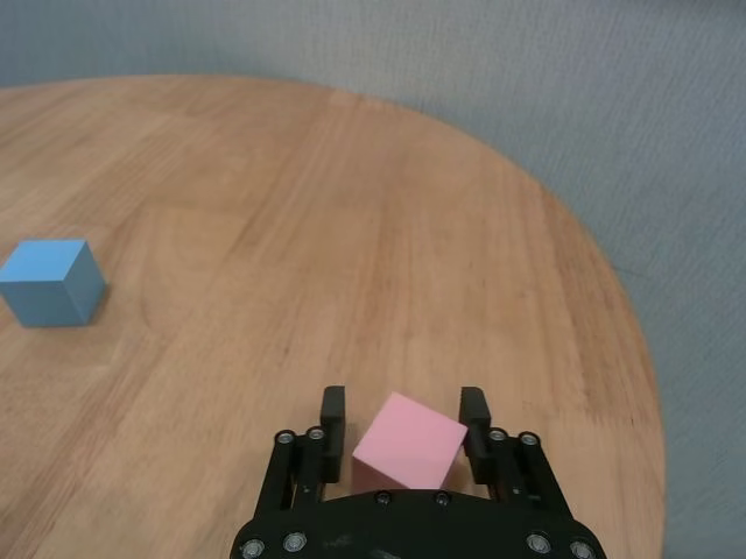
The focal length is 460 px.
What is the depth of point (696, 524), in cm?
65.4
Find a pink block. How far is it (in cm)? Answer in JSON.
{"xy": [410, 445], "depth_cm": 14.2}
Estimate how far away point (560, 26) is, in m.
0.363
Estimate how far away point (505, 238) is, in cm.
29.7
